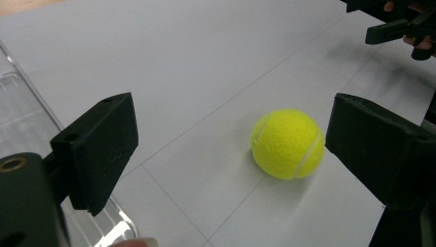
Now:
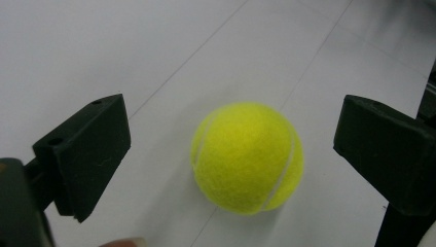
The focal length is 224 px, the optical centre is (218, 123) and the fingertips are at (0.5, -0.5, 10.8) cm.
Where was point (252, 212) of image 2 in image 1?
[288, 177]
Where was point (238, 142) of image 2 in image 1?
[282, 131]
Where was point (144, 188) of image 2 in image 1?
[209, 164]
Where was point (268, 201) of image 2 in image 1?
[299, 170]
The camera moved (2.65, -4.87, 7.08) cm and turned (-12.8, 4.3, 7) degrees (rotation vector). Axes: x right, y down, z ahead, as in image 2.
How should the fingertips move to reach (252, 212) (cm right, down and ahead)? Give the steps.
Match in image 1: (288, 177)
Lens distortion: small
Without the rotation = (288, 177) rotated by (12.8, -4.3, -7) degrees = (271, 118)
Parallax in y = 118 − 212 = -94 px
Pixels from centre = 118 − 123 = -5 px
Depth = (focal length × move down − pixels from centre × move ahead) / parallax = (224 × (-4.87) − (-5) × 7.08) / (-94) = (-1090.88 − (-35.4)) / (-94) = -1055.48 / (-94) = 11.2 cm
Right of the camera = (x − centre x) × depth / focal length = (252 − 218) × 11.2 / 224 = 1.7 cm
Down from the camera = (y − centre y) × depth / focal length = (212 − 123) × 11.2 / 224 = 4.5 cm
From the fingertips = (right, down, depth) − fingertips = (1.7, 4.5, 11.2) − (0.5, -0.5, 10.8) = (1.2, 5.0, 0.4) cm
If I closed now, would that point be between the fingertips? no
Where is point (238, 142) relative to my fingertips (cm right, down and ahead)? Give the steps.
Match in image 1: (282, 131)
Lens distortion: small
Without the rotation = (282, 131) rotated by (12.8, -4.3, -7) degrees = (263, 74)
Parallax in y = 74 − 142 = -68 px
Pixels from centre = 74 − 123 = -49 px
Depth = (focal length × move down − pixels from centre × move ahead) / parallax = (224 × (-4.87) − (-49) × 7.08) / (-68) = (-1090.88 − (-346.92)) / (-68) = -743.96 / (-68) = 10.9 cm
Right of the camera = (x − centre x) × depth / focal length = (238 − 218) × 10.9 / 224 = 1.0 cm
Down from the camera = (y − centre y) × depth / focal length = (142 − 123) × 10.9 / 224 = 0.9 cm
From the fingertips = (right, down, depth) − fingertips = (1.0, 0.9, 10.9) − (0.5, -0.5, 10.8) = (0.5, 1.4, 0.1) cm
If I closed now, would that point be between the fingertips? maybe
